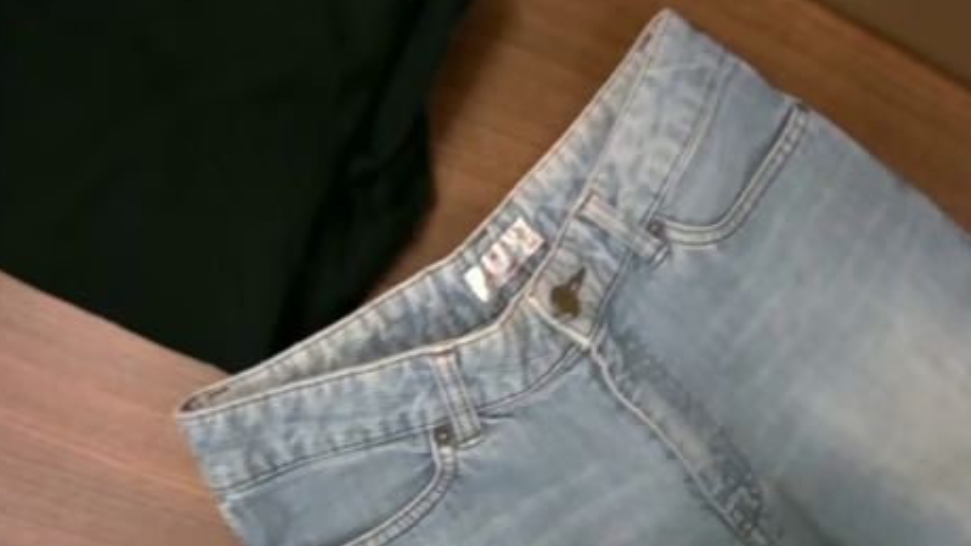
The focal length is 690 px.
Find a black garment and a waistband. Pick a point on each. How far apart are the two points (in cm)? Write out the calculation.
Black garment: at (151, 140), depth ≈ 29.2 cm
Waistband: at (451, 346), depth ≈ 29.2 cm
Difference in the image plane ≈ 15.6 cm
Depth difference = 29.2 − 29.2 = 0.0 cm
Total distance = √(difference in the image plane² + depth difference²) = √(15.6² + 0.0²) = 15.6 cm
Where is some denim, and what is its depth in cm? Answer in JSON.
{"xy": [570, 475], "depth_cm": 33.9}
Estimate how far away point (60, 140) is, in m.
0.288
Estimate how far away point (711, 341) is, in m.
0.364
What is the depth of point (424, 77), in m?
0.311
